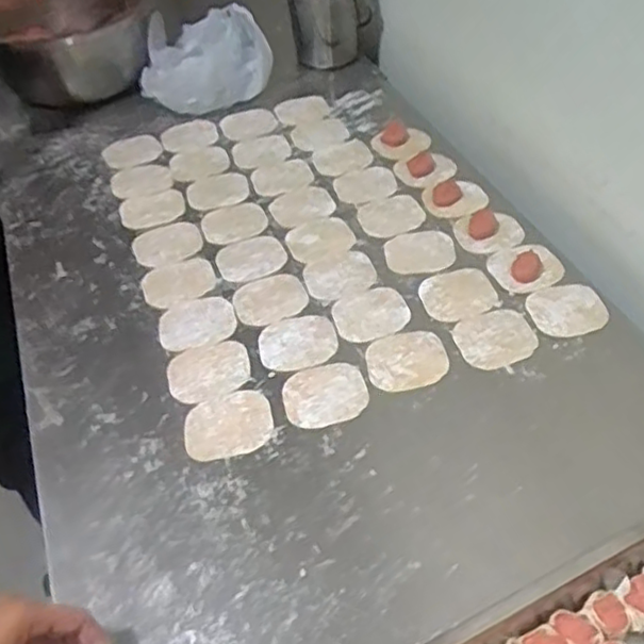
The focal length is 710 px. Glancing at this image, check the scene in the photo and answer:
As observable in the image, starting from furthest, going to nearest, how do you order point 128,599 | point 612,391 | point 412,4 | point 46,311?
1. point 412,4
2. point 46,311
3. point 612,391
4. point 128,599

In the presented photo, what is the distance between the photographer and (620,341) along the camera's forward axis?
2.329 feet

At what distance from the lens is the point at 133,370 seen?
2.456 ft

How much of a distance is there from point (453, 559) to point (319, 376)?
0.233m

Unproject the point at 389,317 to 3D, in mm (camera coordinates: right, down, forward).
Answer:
(73, -4, 766)

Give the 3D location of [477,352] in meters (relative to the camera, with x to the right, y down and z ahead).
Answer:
(0.159, 0.032, 0.718)

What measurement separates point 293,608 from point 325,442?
6.25 inches

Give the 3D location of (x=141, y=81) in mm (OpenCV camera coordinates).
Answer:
(-265, -354, 1083)

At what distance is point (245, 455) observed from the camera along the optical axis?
2.160ft

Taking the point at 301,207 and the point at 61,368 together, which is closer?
the point at 61,368

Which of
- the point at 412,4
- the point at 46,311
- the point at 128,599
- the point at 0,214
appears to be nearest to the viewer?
the point at 128,599

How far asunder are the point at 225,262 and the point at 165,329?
118mm

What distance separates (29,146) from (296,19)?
1.470ft

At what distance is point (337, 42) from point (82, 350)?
2.181ft

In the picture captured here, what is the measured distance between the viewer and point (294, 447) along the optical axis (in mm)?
658

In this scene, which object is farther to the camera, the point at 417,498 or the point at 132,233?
the point at 132,233

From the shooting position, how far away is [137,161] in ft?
3.366

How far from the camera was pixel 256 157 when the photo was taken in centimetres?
102.2

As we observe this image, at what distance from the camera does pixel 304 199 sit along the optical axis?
0.937 meters

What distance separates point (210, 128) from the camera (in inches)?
42.07

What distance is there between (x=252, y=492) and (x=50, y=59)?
0.888 metres

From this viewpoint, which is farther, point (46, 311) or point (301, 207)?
point (301, 207)

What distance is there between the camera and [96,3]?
111.8 centimetres
